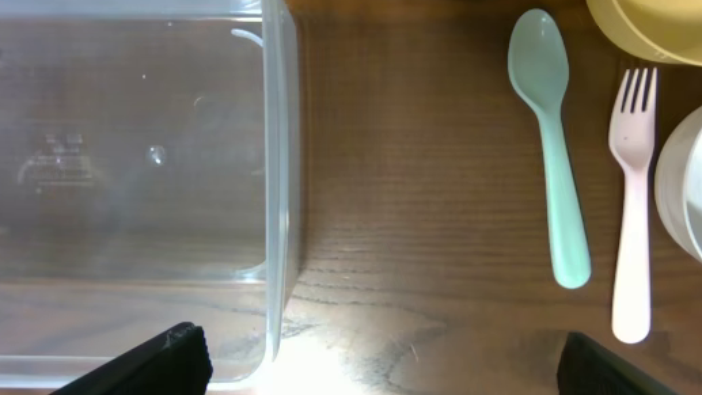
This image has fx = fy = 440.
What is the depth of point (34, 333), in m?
0.278
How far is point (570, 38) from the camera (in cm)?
25.1
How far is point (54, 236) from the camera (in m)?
0.271
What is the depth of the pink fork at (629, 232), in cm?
26.0
